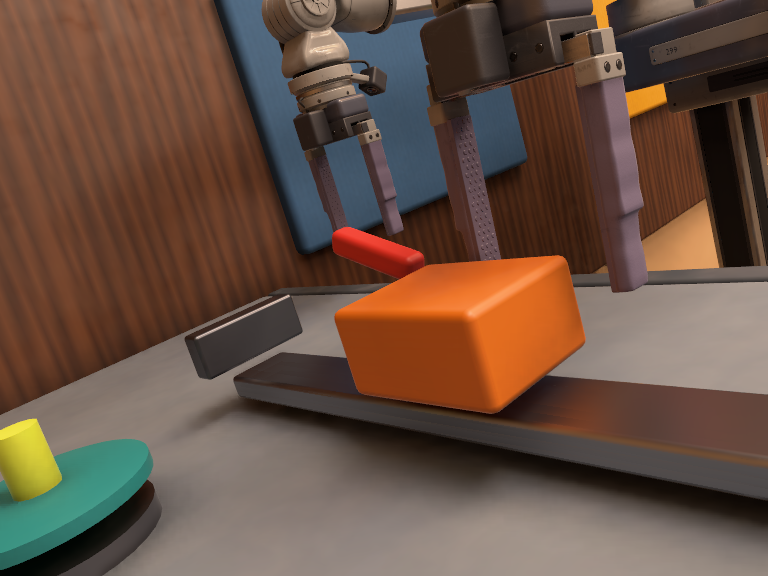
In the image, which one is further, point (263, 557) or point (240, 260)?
point (240, 260)

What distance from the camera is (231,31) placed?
3.099 feet

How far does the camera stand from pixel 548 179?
4.734ft

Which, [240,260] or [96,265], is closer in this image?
[96,265]

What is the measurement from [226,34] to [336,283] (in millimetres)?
396

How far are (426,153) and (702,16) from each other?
46.0cm

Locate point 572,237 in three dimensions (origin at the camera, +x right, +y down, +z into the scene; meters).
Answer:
(0.415, -0.111, 1.495)

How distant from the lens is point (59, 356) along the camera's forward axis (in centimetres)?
80.5

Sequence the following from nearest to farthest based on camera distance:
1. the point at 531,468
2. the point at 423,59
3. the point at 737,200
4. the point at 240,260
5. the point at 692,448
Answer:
the point at 692,448, the point at 531,468, the point at 240,260, the point at 423,59, the point at 737,200

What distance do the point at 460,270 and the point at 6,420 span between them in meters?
0.58

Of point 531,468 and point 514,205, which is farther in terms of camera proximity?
point 514,205

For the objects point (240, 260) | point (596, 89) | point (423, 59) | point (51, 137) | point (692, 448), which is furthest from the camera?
point (423, 59)

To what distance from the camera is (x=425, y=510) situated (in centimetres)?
31.5

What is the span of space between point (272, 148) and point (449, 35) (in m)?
0.70

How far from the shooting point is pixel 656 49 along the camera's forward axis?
3.423 ft

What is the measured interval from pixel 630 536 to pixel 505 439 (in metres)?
0.08

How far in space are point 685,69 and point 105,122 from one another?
0.83 metres

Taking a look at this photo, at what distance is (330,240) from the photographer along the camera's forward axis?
1037mm

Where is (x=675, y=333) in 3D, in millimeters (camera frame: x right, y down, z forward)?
(182, 28, 424)

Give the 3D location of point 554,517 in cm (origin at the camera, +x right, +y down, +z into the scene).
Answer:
(7.1, 9.5, 28.2)

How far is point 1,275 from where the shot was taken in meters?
0.77

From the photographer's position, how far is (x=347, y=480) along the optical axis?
1.199ft

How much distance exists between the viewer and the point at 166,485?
430 millimetres
